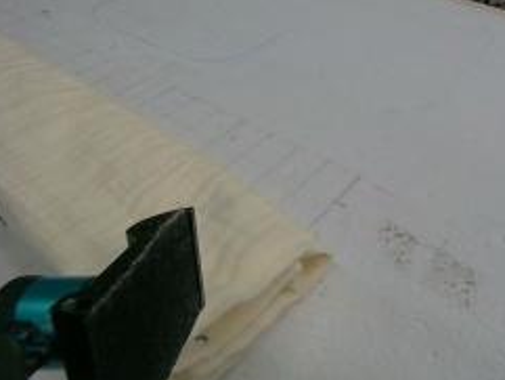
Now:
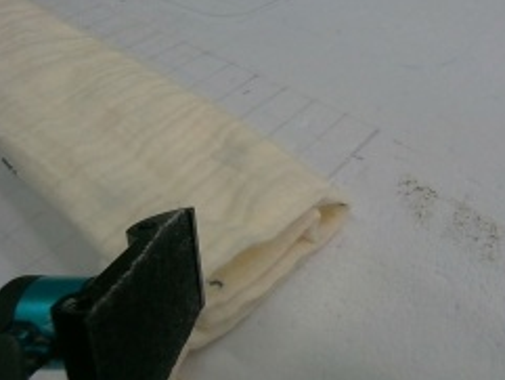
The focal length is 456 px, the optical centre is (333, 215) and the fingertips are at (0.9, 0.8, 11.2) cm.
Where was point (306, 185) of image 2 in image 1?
[290, 238]
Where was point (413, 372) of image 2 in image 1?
out of view
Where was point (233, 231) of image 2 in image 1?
[220, 290]
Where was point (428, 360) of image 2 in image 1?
out of view
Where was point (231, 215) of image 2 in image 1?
[218, 272]
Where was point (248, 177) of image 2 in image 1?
[234, 232]
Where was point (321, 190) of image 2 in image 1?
[304, 242]
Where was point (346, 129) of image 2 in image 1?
[329, 175]
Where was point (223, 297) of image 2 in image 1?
[207, 351]
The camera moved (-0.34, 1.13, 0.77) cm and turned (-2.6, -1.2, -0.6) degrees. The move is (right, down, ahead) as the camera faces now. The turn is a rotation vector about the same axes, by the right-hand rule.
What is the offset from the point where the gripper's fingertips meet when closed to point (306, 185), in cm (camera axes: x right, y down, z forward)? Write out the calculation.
Match in image 1: (290, 238)
Lens distortion: small
Without the rotation = (290, 238) rotated by (2.6, 1.2, 0.6) degrees = (300, 217)
Shift in y = 217 - 185 = 32 px
Pixels from centre = 217 - 215 = 2 px
Depth = (focal length * move down - pixels from centre * move ahead) / shift = (456 * 1.13 - 2 * 0.77) / 32 = (515.28 - 1.54) / 32 = 513.74 / 32 = 16.1 cm
Right of the camera = (x - centre x) * depth / focal length = (306 - 333) * 16.1 / 456 = -1.0 cm
Down from the camera = (y - centre y) * depth / focal length = (185 - 215) * 16.1 / 456 = -1.1 cm
From the fingertips = (right, down, depth) - fingertips = (-1.0, -1.1, 16.1) - (0.9, 0.8, 11.2) = (-1.9, -1.9, 4.9) cm
Is that point where the fingertips would close? no
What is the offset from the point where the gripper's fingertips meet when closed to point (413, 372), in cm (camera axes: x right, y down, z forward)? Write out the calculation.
Match in image 1: out of view, so can't triangulate
Depth ≈ 14.2 cm
Right of the camera = (x - centre x) * depth / focal length = (413 - 333) * 14.2 / 456 = 2.5 cm
Down from the camera = (y - centre y) * depth / focal length = (372 - 215) * 14.2 / 456 = 4.9 cm
From the fingertips = (right, down, depth) - fingertips = (2.5, 4.9, 14.2) - (0.9, 0.8, 11.2) = (1.6, 4.1, 3.0) cm
Is that point where the fingertips would close? no
